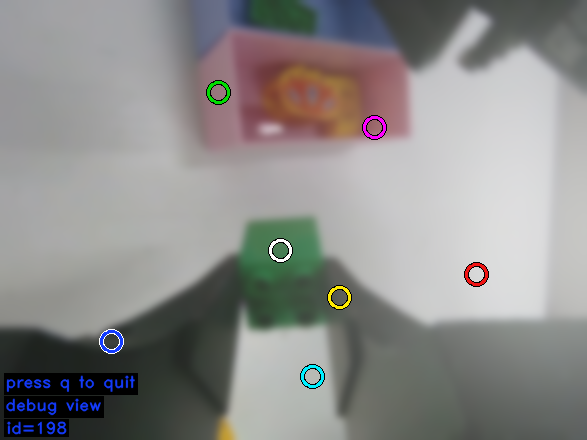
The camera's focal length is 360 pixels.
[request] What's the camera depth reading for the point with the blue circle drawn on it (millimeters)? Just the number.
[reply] 63
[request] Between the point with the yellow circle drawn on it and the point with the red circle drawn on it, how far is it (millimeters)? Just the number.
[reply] 502
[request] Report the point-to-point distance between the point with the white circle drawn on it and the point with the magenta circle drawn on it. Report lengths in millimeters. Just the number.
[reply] 250
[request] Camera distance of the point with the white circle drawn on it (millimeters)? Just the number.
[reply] 138
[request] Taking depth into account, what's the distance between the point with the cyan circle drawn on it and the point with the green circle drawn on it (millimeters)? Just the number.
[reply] 292
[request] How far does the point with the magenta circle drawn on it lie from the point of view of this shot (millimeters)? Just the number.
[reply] 349
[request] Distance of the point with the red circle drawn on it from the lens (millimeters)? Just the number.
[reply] 526
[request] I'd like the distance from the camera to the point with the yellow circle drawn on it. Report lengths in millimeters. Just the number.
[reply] 97
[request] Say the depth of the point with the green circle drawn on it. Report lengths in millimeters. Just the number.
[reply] 255
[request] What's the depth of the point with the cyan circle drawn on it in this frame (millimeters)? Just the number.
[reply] 378
